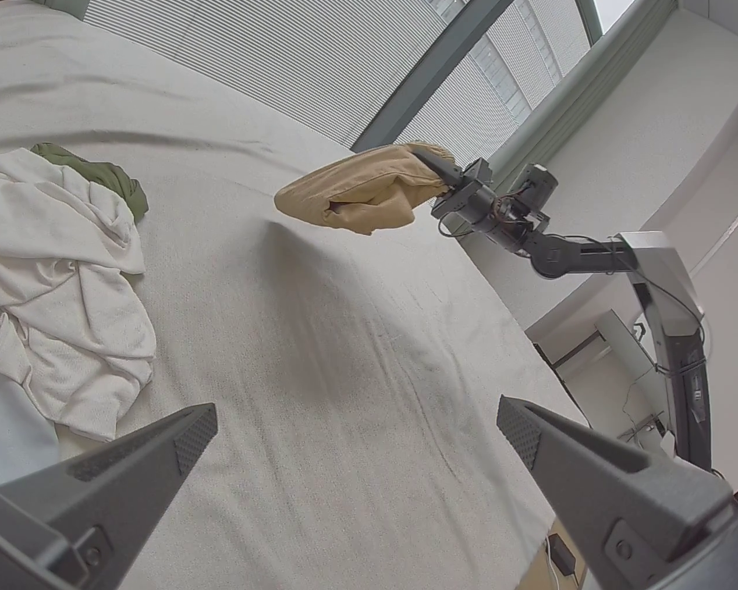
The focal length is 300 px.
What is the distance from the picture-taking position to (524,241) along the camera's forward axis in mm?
396

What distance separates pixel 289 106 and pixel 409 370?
3.837 ft

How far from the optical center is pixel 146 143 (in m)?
0.381

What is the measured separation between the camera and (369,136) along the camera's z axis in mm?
1370

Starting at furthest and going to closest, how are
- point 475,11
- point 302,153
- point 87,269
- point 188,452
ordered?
point 475,11
point 302,153
point 87,269
point 188,452

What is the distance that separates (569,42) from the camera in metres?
1.219

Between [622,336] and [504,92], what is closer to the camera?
[504,92]

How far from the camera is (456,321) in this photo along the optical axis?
739 mm

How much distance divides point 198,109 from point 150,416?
0.691 metres

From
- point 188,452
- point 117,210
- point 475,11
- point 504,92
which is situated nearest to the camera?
point 188,452

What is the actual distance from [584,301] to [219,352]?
2.531 m

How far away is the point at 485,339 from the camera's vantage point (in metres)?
0.792

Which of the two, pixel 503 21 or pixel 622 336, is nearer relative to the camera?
pixel 503 21

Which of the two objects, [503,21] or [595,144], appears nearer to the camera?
[503,21]

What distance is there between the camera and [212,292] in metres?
0.330

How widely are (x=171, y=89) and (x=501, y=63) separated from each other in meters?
1.526

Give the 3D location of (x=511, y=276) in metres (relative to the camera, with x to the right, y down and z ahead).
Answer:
(0.975, -0.109, 1.969)

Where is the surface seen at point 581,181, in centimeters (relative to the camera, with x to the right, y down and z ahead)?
(139.9, -69.9, 165.0)

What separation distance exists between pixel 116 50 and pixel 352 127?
3.469 ft

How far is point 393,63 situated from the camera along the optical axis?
3.734ft

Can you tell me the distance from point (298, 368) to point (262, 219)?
0.265 meters

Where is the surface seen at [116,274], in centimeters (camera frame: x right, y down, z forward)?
(-22.6, -1.2, 21.8)

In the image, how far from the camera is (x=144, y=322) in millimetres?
235
